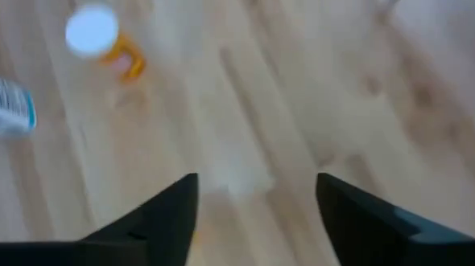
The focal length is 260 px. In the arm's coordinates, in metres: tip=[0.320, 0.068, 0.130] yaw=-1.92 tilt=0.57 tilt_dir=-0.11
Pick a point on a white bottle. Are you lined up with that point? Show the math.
White bottle: at (9, 108)
Where the gripper would land: (273, 193)
Offset right in the image ~ -0.252 m
Offset up in the image ~ 0.081 m
Image right, in the arm's axes = (cos(yaw), sin(yaw)) = (cos(-1.92), sin(-1.92)) = (-0.342, -0.940)
Image up, in the arm's axes = (-sin(yaw), cos(yaw)) = (0.940, -0.342)
Move = offset right * image right + offset up * image up = -0.252 * (-0.342, -0.940) + 0.081 * (0.940, -0.342) = (0.162, 0.209) m
New position = tip + move = (0.320, 0.068) + (0.162, 0.209) = (0.482, 0.277) m
Length of the move = sqrt(0.162**2 + 0.209**2) = 0.264 m
Lined up (within 0.02 m)? 0.264 >= 0.02, so no
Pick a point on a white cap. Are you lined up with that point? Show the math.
White cap: at (92, 23)
Where the gripper would land: (273, 193)
Offset right in the image ~ -0.149 m
Offset up in the image ~ 0.143 m
Image right, in the arm's axes = (cos(yaw), sin(yaw)) = (cos(-1.92), sin(-1.92)) = (-0.342, -0.940)
Image up, in the arm's axes = (-sin(yaw), cos(yaw)) = (0.940, -0.342)
Move = offset right * image right + offset up * image up = -0.149 * (-0.342, -0.940) + 0.143 * (0.940, -0.342) = (0.185, 0.091) m
New position = tip + move = (0.320, 0.068) + (0.185, 0.091) = (0.505, 0.159) m
Length of the move = sqrt(0.185**2 + 0.091**2) = 0.206 m
Lined up (within 0.02 m)? 0.206 >= 0.02, so no
